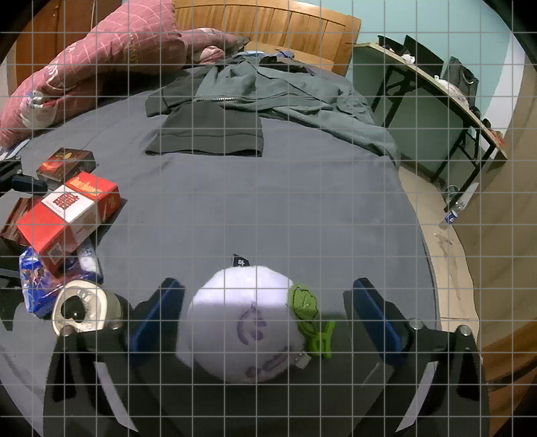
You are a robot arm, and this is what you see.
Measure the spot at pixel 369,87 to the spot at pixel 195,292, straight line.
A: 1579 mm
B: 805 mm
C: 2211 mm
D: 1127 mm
A
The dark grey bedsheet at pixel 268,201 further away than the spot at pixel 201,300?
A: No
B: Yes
B
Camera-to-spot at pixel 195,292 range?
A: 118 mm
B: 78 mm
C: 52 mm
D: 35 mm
A
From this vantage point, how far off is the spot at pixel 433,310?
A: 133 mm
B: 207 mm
A
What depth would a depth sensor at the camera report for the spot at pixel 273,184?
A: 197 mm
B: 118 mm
A
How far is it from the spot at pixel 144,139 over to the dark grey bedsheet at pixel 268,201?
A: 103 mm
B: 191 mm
B
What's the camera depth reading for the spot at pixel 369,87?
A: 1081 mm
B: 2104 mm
A
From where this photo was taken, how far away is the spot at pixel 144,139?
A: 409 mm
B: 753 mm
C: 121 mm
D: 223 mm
D
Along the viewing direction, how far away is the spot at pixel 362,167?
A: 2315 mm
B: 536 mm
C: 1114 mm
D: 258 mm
D
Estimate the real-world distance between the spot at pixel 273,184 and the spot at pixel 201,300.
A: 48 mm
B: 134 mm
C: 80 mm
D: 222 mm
B
